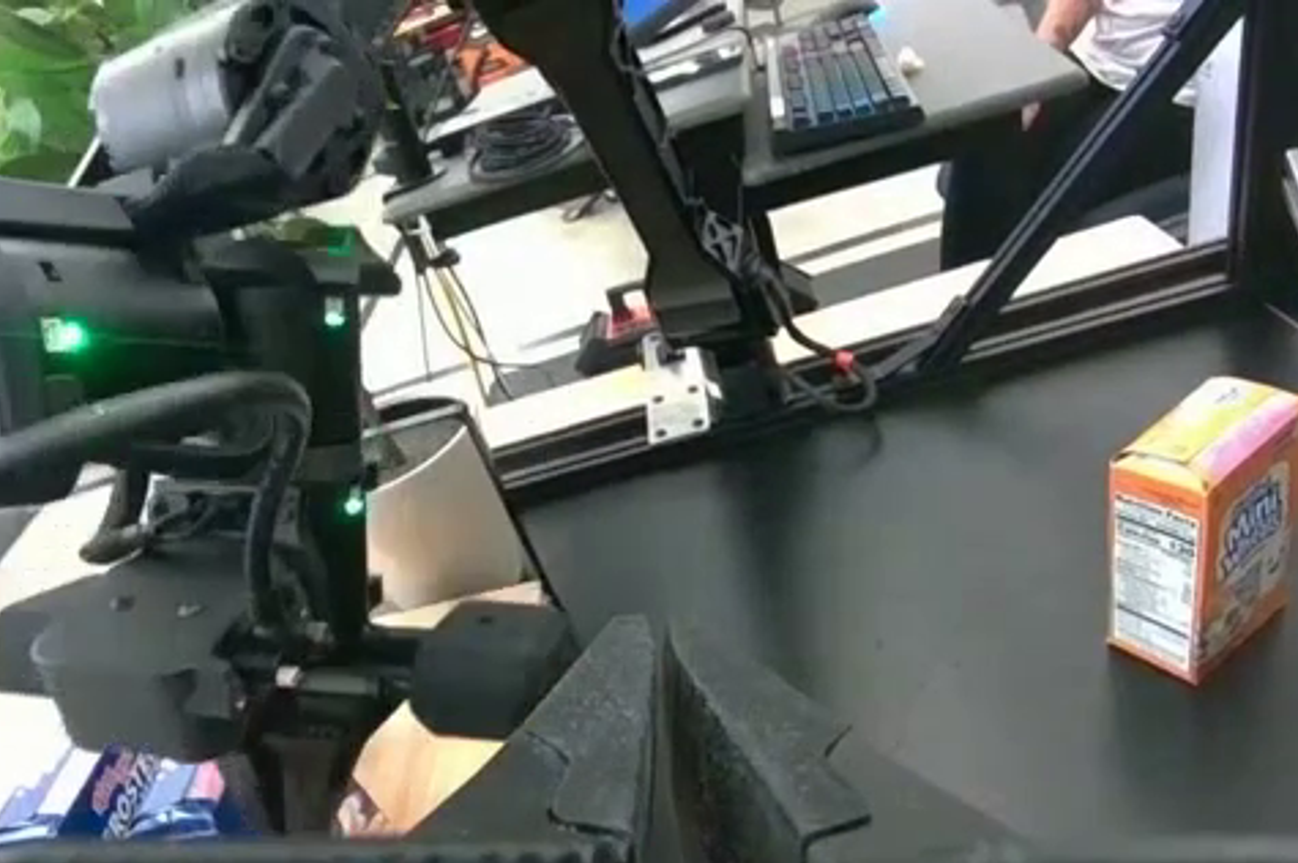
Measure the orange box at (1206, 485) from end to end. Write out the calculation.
Actual size ≈ 13.8 cm
Edge pixels: (1173, 672), (1226, 377)
Size in pixels = √((1226 - 1173)² + (672 - 377)²) = 300 px
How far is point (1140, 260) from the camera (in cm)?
65.9
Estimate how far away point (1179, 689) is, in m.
0.411
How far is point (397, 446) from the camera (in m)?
0.595
